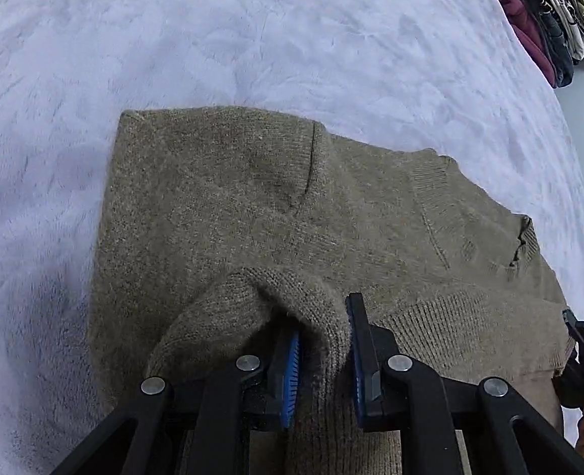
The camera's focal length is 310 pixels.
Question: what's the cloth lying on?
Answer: it's on a soft, fuzzy, pale lilac-looking cover, like a bedspread or blanket.

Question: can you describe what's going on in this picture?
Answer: a brownish-grey piece of fabric, maybe a garment, lies rumpled and partly folded on a pale, fuzzy cover. black gripper parts with metal screws reach in from the bottom and the right edge. there's also a bit of dark material up in the top right corner.

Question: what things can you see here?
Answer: a rumpled taupe cloth, a pale fuzzy cover, black gripper parts with screws, and some dark material in the top right corner.

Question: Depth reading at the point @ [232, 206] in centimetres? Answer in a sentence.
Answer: It's roughly 12.1 cm from the lens.

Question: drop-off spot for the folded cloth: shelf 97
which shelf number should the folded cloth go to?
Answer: shelf 97

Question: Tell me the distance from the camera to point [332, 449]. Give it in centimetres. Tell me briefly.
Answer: Depth: 8.3 cm.

